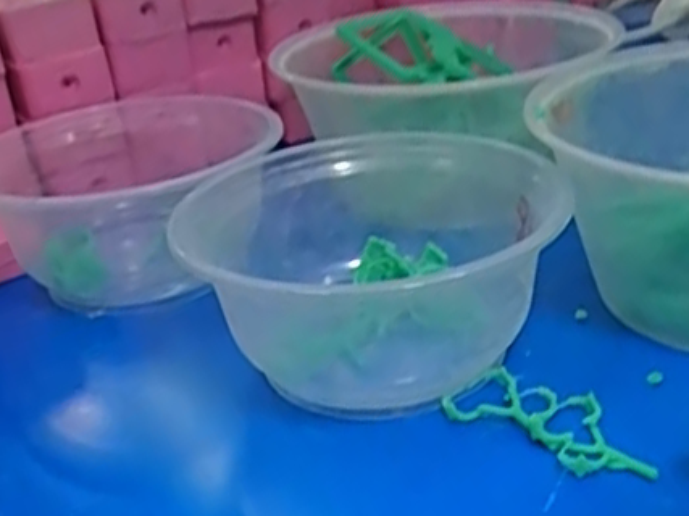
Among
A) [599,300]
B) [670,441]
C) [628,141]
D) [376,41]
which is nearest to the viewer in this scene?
[670,441]

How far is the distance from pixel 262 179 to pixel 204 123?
123 mm

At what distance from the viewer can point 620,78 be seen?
1.288ft

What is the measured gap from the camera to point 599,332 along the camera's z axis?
13.58 inches

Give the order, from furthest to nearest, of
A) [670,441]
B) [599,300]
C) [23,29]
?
[23,29] → [599,300] → [670,441]

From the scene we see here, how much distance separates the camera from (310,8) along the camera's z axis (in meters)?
0.546

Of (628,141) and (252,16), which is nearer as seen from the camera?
(628,141)

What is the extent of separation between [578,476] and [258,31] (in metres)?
0.345

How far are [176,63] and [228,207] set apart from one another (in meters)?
0.201

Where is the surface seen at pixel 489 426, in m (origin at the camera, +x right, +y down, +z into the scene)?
(0.046, 0.054, 0.299)

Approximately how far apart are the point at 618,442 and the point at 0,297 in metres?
0.286

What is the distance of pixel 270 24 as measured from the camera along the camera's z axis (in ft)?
1.752

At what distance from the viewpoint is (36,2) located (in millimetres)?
470

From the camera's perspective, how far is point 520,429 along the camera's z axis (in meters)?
0.295

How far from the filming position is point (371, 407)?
12.26 inches

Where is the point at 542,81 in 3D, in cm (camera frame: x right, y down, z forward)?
(7.8, -6.9, 36.7)

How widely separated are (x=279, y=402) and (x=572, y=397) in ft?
0.332

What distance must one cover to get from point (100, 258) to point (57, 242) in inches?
0.78

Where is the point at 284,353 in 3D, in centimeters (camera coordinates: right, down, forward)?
(-2.1, 3.3, 32.7)

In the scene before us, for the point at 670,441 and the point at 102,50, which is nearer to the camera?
the point at 670,441

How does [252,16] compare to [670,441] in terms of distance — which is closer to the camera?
[670,441]

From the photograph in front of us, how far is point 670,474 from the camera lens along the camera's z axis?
26.9 centimetres

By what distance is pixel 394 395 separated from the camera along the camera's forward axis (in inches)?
12.25
